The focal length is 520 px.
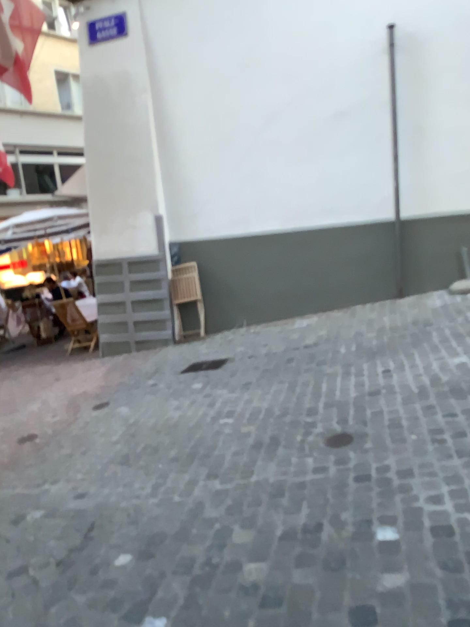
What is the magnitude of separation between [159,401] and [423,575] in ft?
10.3

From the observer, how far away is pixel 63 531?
9.22 feet

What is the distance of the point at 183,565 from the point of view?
2254mm

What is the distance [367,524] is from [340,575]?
1.07 feet

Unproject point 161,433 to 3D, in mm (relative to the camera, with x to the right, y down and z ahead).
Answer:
(-543, 952, 3885)

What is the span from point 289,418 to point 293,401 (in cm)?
33

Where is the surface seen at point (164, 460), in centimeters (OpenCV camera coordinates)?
(-46, 101, 339)

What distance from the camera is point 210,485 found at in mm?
2910

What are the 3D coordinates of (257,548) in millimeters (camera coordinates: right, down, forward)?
(101, 1055, 2256)

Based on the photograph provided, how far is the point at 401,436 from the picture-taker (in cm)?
291

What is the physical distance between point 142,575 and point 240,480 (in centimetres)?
80

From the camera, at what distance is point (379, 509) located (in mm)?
2316

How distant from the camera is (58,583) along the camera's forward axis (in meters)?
2.32

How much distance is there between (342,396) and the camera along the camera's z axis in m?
3.72

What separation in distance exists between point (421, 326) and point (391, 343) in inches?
16.5

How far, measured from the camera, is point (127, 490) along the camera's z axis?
3.11m

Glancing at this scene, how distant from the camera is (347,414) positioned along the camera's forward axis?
3.40m
